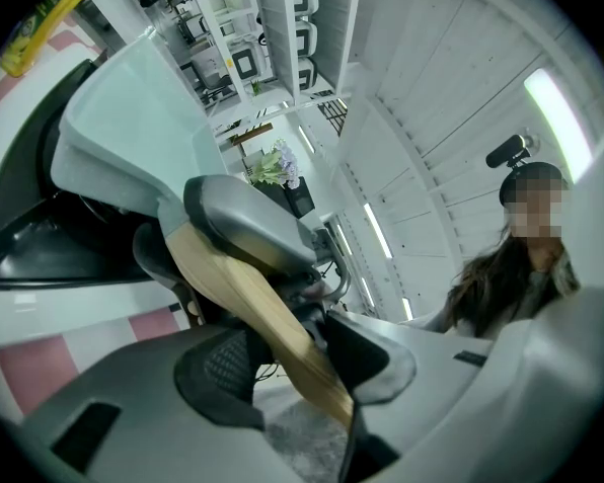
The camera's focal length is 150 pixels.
(1) Is the point at (403, 189) located more distant from the camera compared to the point at (196, 248)? (Y/N)
Solution: Y
(2) How much distance separates the camera from the point at (422, 152)?
Solution: Roughly 5.1 feet
(3) Estimate how far the point at (329, 129) lies from the point at (340, 160) in the physical scene.
Solution: Roughly 4.3 feet
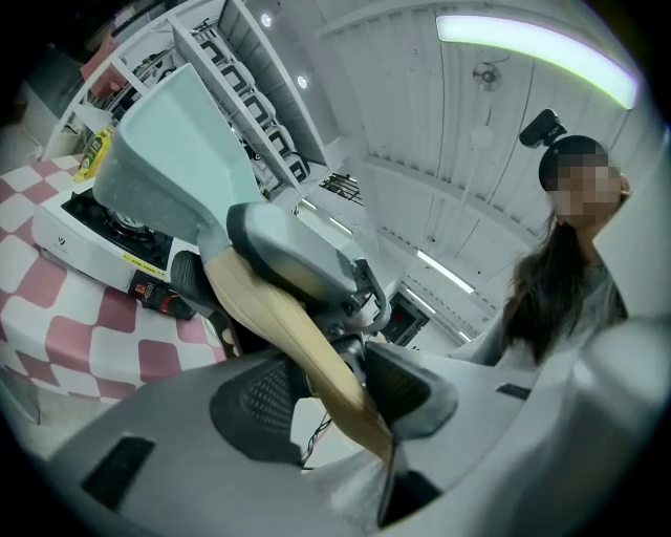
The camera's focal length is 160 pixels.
(4) Is the point at (449, 258) located more distant from the camera compared to the point at (353, 136)? (Y/N)
Solution: Y
(5) How much distance separates the camera from the point at (420, 202)?
Solution: Roughly 7.7 feet
(6) Estimate how far the point at (449, 258) lies from the point at (437, 261) in the physical scene.
Solution: Roughly 1.8 feet
